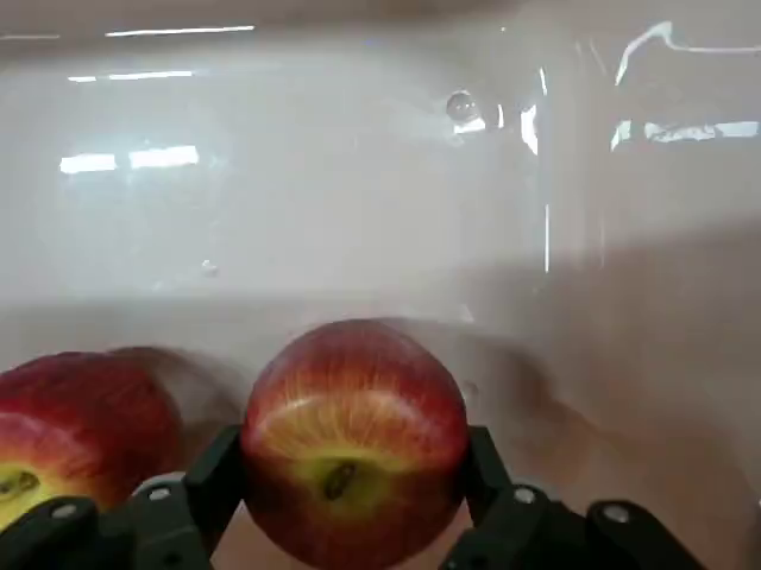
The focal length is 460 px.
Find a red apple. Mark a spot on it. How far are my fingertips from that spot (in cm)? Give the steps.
Where the fingertips would meet: at (358, 441), depth ~ 15.6 cm
Red apple: at (354, 432), depth ~ 12.1 cm
Forward = object depth - fingertip depth = 12.1 - 15.6 = -3.5 cm
Right of the fingertips ~ 0.1 cm
Down from the fingertips ~ -1.4 cm
Total distance = sqrt(forward**2 + right**2 + down**2) = sqrt((-3.5)**2 + 0.1**2 + (-1.4)**2) = 3.8 cm
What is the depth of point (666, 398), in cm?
19.2
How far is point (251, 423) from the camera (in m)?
0.129
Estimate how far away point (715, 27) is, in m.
0.170
